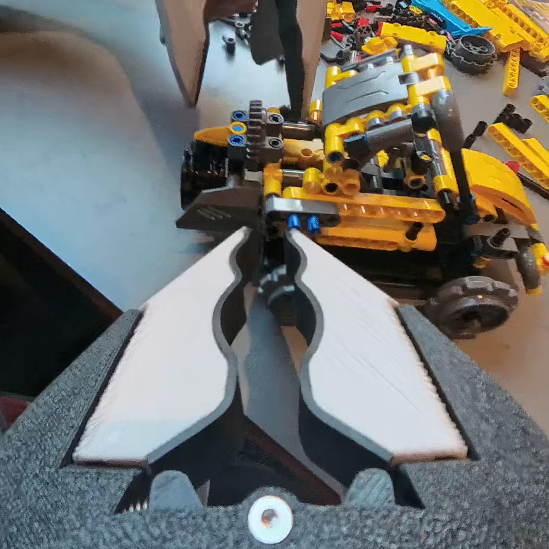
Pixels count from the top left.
Would the spot at x=428, y=171 be more than 7.3 centimetres from the camera in this shot?
A. No
B. Yes

B

Checking: how far is the spot at x=66, y=172 from my camera right now?
A. 11.6 centimetres
B. 5.8 centimetres
C. 3.0 centimetres
D. 22.9 centimetres

D

What is the range offset of the spot at x=251, y=433 behind the spot at x=435, y=85?
A. 3.5 centimetres
B. 1.8 centimetres
C. 0.9 centimetres
D. 0.5 centimetres

A

How far away from the viewer does the spot at x=149, y=253 sit?
A. 6.5 centimetres
B. 36.7 centimetres
C. 11.6 centimetres
D. 20.6 centimetres

D

So how far is the spot at x=66, y=172 from the spot at x=435, y=85?
A. 35.4 centimetres
B. 20.3 centimetres

B

Depth estimate for the spot at x=97, y=230, please.
A. 98.3 centimetres
B. 212.4 centimetres
C. 21.0 centimetres
D. 45.5 centimetres

C

Give the depth of the spot at x=544, y=316 relative to the camera.
A. 9.6 centimetres
B. 20.9 centimetres

B

